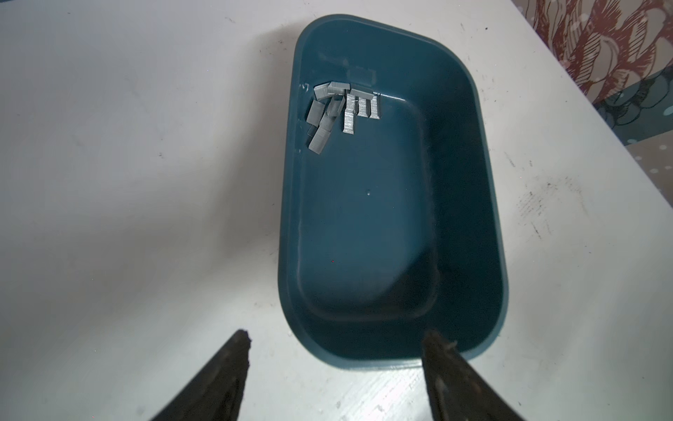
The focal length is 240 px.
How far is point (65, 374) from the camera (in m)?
0.151
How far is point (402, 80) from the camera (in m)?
0.250
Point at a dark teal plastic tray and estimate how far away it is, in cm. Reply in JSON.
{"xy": [391, 265], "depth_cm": 21.9}
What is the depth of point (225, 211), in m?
0.198
